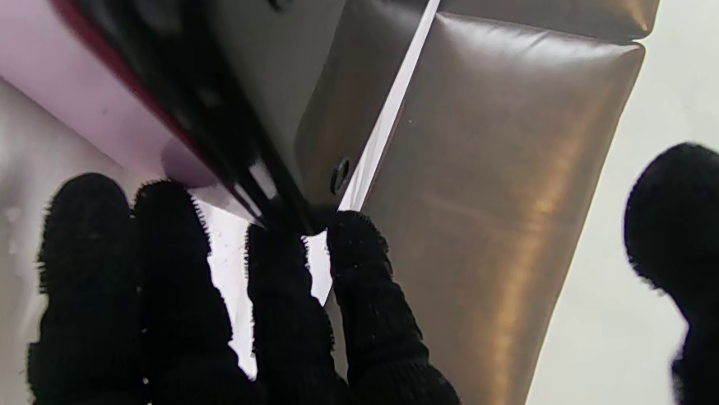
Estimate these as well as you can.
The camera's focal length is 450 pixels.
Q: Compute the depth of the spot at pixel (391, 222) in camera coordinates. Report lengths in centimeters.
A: 44.2 cm
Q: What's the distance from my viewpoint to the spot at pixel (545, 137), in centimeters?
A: 43.6 cm
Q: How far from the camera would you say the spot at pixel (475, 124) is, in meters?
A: 0.454 m
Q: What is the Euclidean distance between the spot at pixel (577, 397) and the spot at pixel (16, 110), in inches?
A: 16.2 in
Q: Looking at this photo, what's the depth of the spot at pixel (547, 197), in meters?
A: 0.420 m
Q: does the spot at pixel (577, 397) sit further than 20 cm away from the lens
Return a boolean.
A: true
